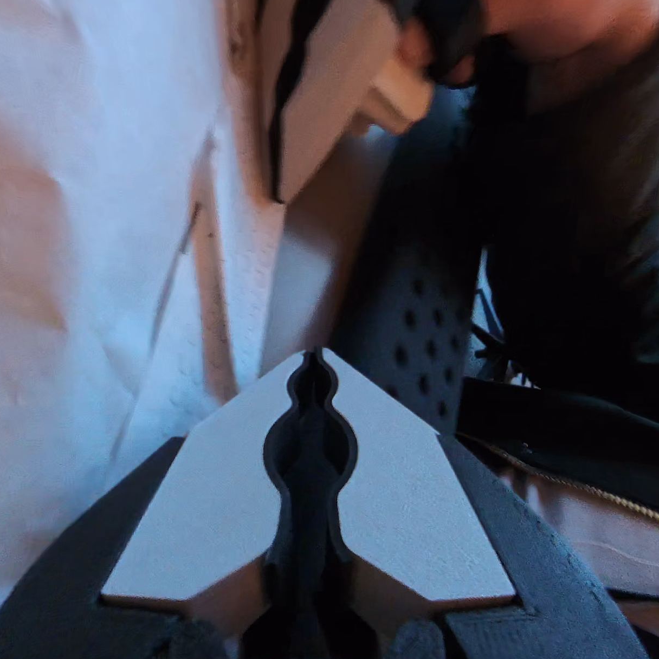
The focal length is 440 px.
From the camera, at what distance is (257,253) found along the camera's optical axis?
16.4 centimetres

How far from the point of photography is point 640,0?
0.20 metres

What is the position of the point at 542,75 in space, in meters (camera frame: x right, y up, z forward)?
(0.101, 0.118, 0.235)

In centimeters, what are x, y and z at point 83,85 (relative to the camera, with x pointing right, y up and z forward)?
(-4.7, 4.5, 8.9)

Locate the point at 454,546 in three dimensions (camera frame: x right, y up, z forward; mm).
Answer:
(20, -36, 68)

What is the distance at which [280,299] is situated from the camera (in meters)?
0.17

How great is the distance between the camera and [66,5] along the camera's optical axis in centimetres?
8.7

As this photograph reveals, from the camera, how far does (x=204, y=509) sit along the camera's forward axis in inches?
2.92

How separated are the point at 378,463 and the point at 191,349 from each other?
0.222 feet

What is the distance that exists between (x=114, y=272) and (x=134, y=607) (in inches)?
2.66

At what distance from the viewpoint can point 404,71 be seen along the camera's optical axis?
0.18 metres

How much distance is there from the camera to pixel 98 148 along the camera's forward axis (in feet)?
0.30

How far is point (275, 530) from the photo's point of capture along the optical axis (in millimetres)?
70

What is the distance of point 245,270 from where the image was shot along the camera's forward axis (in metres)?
0.16
